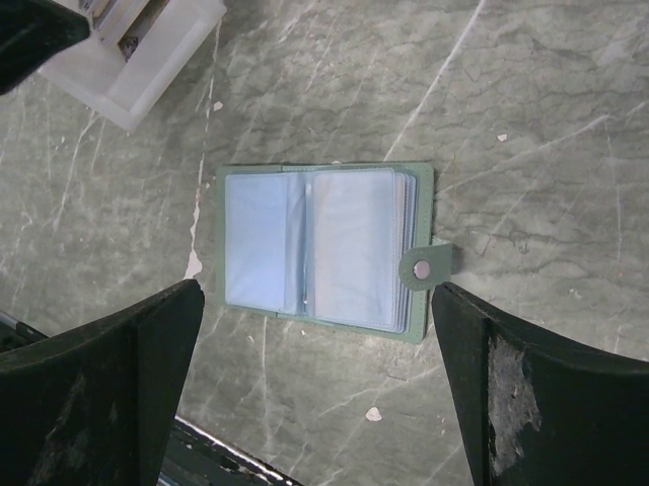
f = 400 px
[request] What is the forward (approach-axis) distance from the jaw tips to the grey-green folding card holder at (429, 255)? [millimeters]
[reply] 38 mm
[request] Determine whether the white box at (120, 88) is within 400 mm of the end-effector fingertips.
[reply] yes
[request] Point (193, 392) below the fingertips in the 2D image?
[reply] yes
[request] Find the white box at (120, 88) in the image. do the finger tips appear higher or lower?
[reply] lower
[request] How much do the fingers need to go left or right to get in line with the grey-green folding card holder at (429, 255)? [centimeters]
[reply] 5.1 cm to the right
